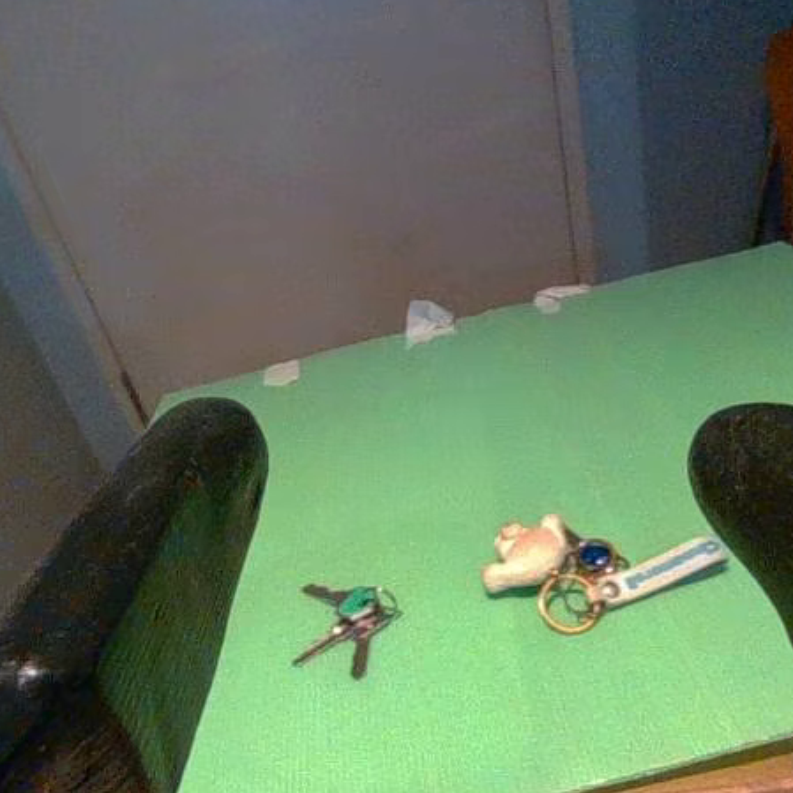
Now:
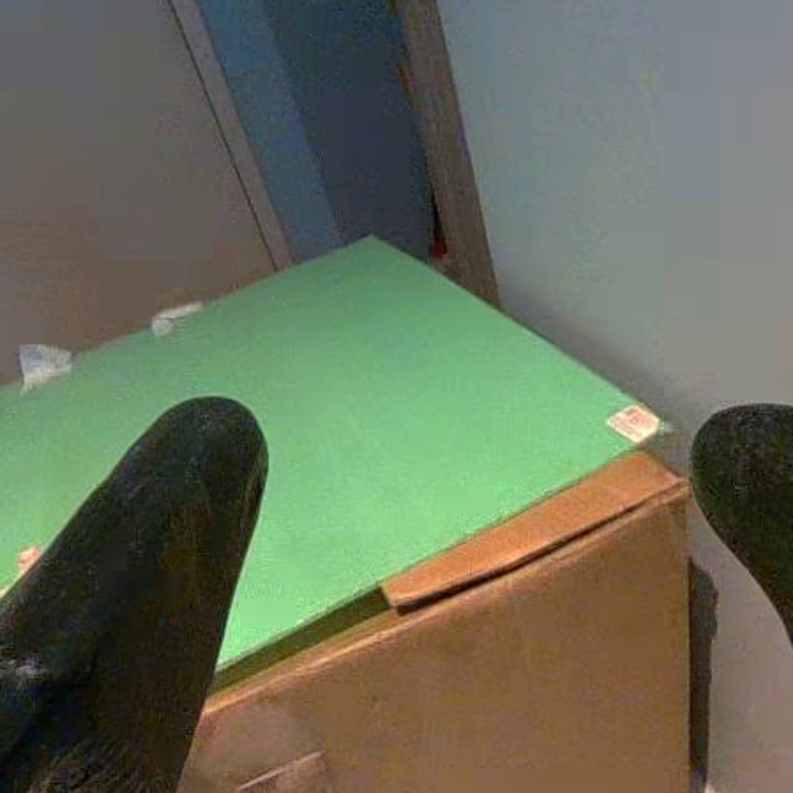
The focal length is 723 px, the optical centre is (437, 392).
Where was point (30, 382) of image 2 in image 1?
[414, 337]
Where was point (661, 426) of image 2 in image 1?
out of view
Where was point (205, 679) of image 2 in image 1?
on the gripper
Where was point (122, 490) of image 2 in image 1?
on the gripper
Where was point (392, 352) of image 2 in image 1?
out of view
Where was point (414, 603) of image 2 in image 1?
out of view
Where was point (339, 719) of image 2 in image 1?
out of view
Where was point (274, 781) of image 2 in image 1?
out of view
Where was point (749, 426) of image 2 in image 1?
on the gripper
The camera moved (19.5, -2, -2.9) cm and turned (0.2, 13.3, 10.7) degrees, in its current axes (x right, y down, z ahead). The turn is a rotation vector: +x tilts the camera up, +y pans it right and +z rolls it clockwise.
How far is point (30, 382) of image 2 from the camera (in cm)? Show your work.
In image 1: (414, 337)
Lens distortion: small
With the camera's turn undone = (414, 337) rotated by (-0.2, -13.3, -10.7) degrees = (233, 359)
Disparity in x = 233 - 30 = 203 px
Pixels from centre = 233 - 437 = -204 px
Depth = (focal length · move right - pixels from centre · move ahead) / disparity = (723 · 19.5 - (-204) · (-2.9)) / 203 = (14098.5 - 591.6) / 203 = 13506.9 / 203 = 66.5 cm
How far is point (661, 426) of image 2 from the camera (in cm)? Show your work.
In image 1: out of view, so can't triangulate
Depth by eye ≈ 39.9 cm
